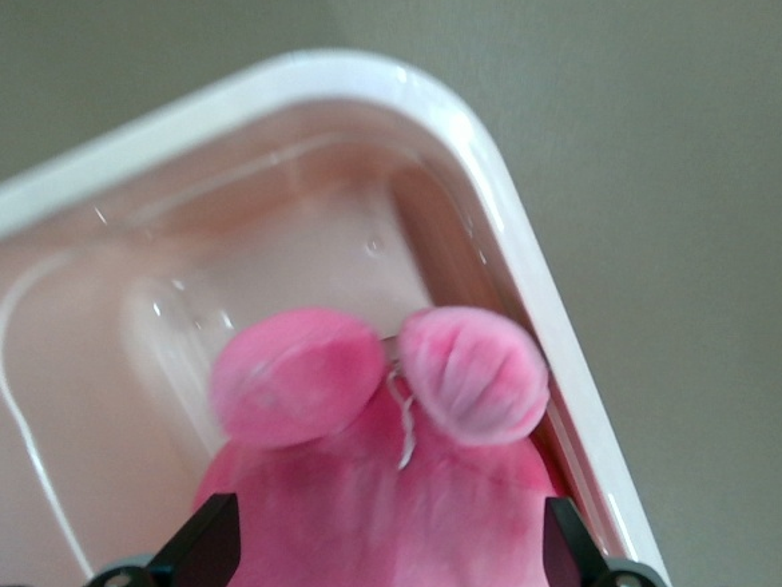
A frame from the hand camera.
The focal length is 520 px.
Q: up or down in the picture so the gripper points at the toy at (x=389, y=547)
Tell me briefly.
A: Down, toward the toy at (x=389, y=547).
